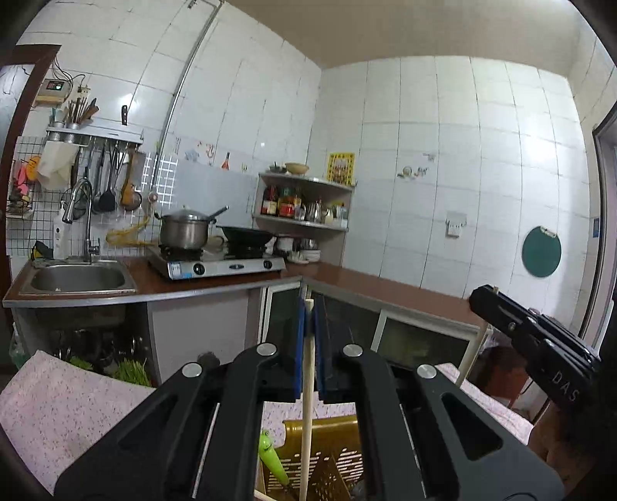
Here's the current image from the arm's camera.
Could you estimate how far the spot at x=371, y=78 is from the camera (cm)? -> 171.5 cm.
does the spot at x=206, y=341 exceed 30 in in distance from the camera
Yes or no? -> Yes.
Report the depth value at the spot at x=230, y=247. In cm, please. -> 131.4 cm.
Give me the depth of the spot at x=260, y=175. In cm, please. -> 173.4 cm.
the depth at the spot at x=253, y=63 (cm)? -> 140.0 cm.
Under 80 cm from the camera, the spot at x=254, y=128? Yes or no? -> No.
